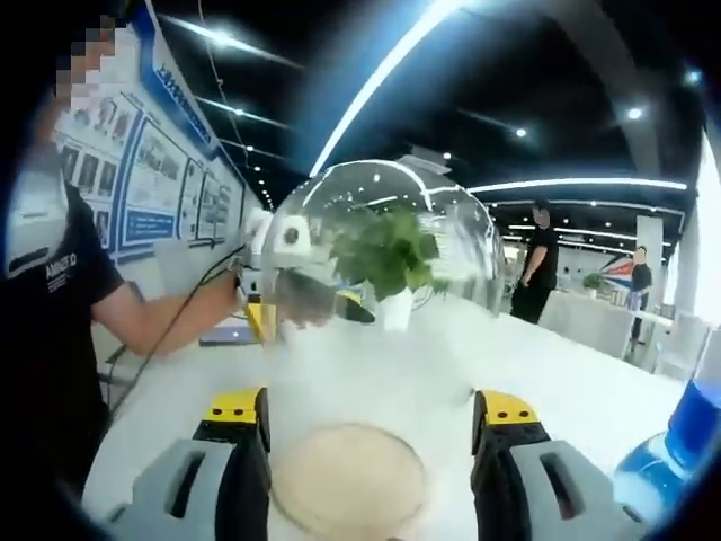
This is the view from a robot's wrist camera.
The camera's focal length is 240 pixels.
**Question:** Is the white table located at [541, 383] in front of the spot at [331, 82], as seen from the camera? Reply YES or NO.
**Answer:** YES

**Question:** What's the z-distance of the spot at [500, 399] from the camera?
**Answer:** 0.08 meters

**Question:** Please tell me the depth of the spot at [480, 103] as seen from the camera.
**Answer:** 2.00 meters

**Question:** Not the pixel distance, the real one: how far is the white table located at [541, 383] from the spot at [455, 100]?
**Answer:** 2.95 meters

